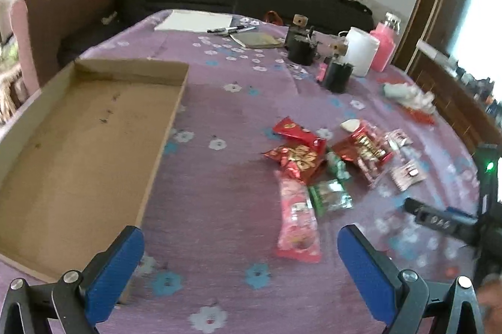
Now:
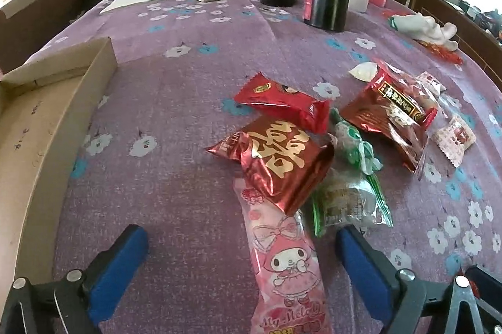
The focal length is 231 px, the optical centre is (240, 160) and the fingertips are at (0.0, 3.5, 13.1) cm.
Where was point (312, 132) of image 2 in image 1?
[317, 153]
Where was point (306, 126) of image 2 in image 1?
[313, 150]
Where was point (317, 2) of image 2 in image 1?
[329, 70]
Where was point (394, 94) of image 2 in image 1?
[366, 141]
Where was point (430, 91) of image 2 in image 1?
[395, 142]
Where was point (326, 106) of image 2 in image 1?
[323, 142]
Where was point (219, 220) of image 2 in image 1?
[264, 190]
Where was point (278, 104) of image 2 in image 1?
[297, 137]
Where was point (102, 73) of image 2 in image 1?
[183, 90]
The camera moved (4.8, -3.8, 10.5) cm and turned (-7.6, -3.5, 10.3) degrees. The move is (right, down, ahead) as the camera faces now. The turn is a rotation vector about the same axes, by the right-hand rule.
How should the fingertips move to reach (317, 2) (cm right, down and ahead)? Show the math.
Match in image 1: (329, 70)
Lens distortion: too large to triangulate
Depth by eye ≈ 22.3 cm
Right of the camera ≈ 9.5 cm
Down from the camera ≈ -19.6 cm
From the fingertips = (right, down, depth) - fingertips = (9.5, -19.6, 22.3) - (0.0, 3.5, 13.1) = (9.5, -23.1, 9.2) cm
If I closed now, would that point be between the fingertips? no
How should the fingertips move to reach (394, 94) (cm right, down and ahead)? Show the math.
Match in image 1: (366, 141)
Lens distortion: too large to triangulate
Depth by eye ≈ 15.2 cm
Right of the camera ≈ 12.5 cm
Down from the camera ≈ -5.4 cm
From the fingertips = (right, down, depth) - fingertips = (12.5, -5.4, 15.2) - (0.0, 3.5, 13.1) = (12.5, -8.9, 2.1) cm
If I closed now, would that point be between the fingertips? no
